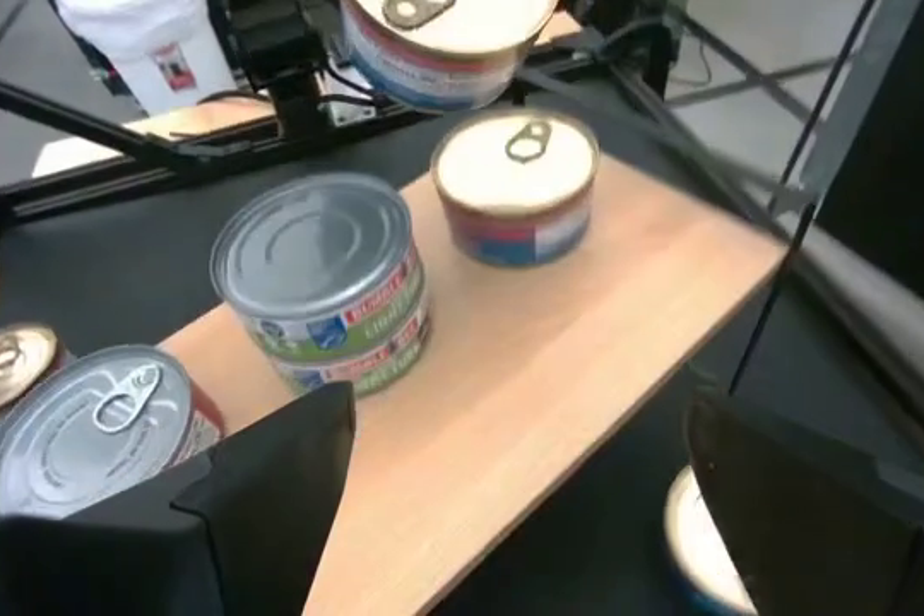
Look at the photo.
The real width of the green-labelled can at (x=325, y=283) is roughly 8 cm.
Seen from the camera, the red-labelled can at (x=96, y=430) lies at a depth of 23 cm.
